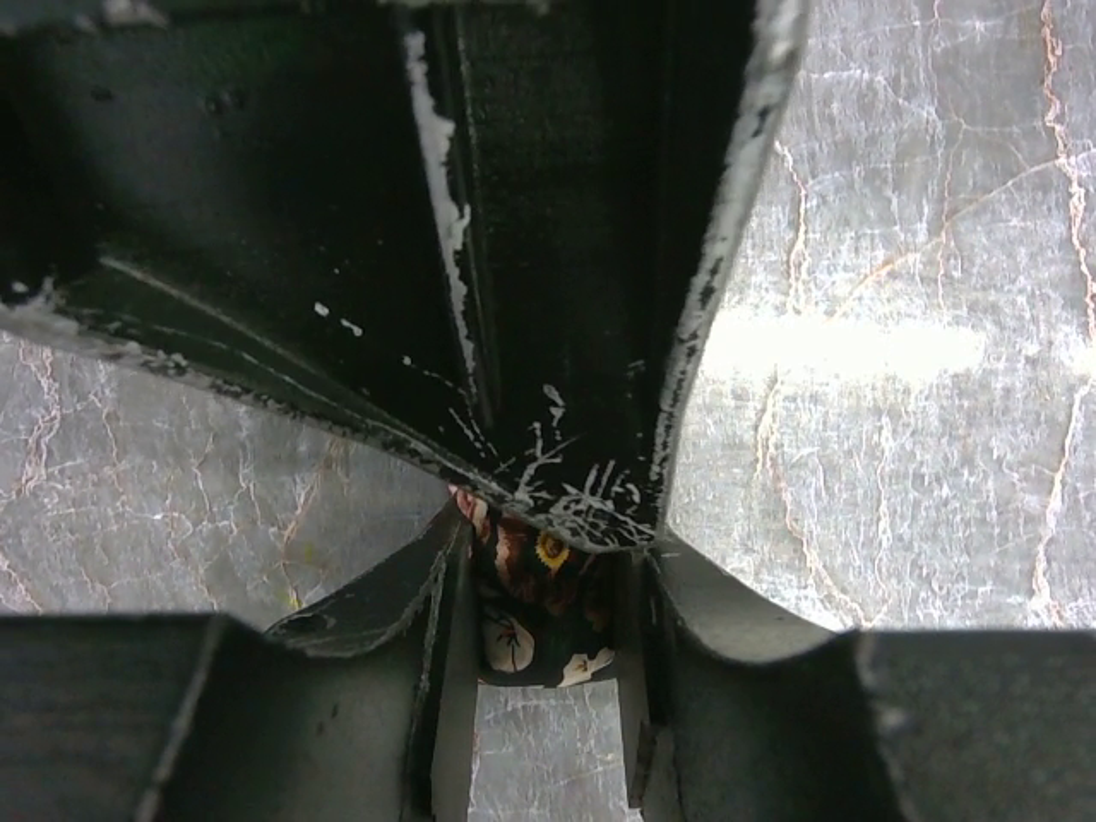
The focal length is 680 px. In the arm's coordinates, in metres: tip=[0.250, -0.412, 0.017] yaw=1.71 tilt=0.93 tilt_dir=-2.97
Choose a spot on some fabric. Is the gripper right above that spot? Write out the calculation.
Fabric: pixel (542, 591)
Where the gripper would land: (550, 497)
Gap right in the picture ≈ 0.000 m
Gap up in the picture ≈ -0.015 m
Picture right, in the arm's axes = (cos(yaw), sin(yaw)) = (cos(1.71), sin(1.71)) = (-0.139, 0.990)
Picture up, in the arm's axes = (-sin(yaw), cos(yaw)) = (-0.990, -0.139)
Move = gap right × picture right + gap up × picture up = 0.000 × (-0.139, 0.990) + (-0.015) × (-0.990, -0.139) = (0.015, 0.002) m
Target = tip + move = (0.250, -0.412) + (0.015, 0.002) = (0.265, -0.410) m
Distance to move = √(0.015² + 0.002²) = 0.015 m
Lined up (within 0.02 m)? 0.015 < 0.02, so yes
